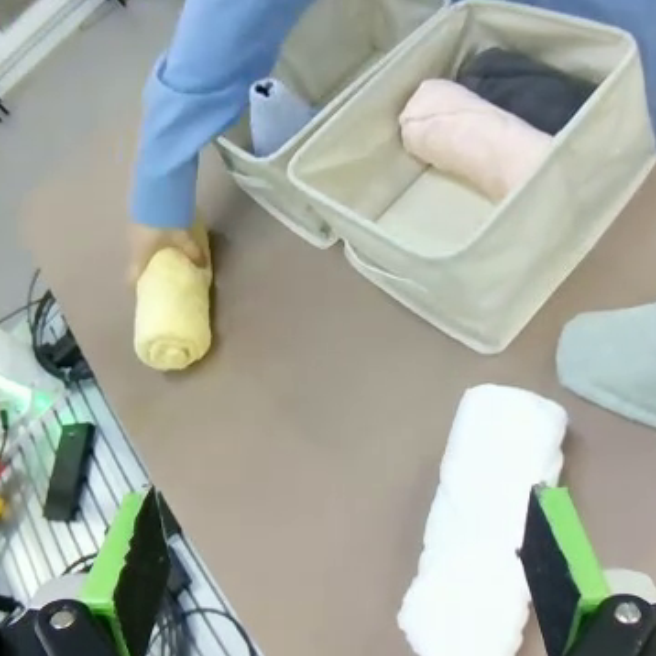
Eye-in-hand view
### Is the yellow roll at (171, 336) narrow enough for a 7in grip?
yes

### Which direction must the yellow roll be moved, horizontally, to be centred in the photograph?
right

